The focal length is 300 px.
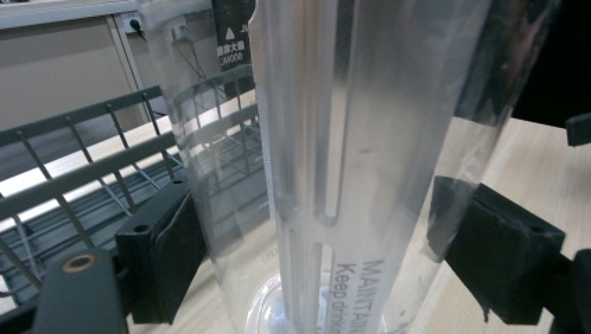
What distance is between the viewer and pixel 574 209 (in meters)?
0.246

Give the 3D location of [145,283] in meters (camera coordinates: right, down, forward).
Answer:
(-0.034, 0.026, 0.067)

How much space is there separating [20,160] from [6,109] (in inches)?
24.23

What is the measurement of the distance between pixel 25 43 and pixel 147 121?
55.4 cm

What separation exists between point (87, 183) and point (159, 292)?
0.360 feet

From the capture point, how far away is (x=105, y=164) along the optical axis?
152 mm

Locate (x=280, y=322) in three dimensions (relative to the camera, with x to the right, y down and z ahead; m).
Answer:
(-0.004, 0.043, 0.084)

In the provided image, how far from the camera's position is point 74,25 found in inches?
50.40

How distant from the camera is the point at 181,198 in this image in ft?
0.262

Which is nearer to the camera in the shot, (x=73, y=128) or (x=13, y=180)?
(x=73, y=128)

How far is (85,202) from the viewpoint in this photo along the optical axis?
0.740ft

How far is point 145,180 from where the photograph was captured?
247 mm

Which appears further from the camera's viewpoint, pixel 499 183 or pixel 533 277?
pixel 499 183

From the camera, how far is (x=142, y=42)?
1477 mm

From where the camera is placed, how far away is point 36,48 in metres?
1.230

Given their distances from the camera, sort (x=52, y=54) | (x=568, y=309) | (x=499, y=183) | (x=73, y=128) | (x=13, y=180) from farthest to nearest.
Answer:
1. (x=52, y=54)
2. (x=13, y=180)
3. (x=499, y=183)
4. (x=73, y=128)
5. (x=568, y=309)

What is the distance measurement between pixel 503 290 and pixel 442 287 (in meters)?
0.144

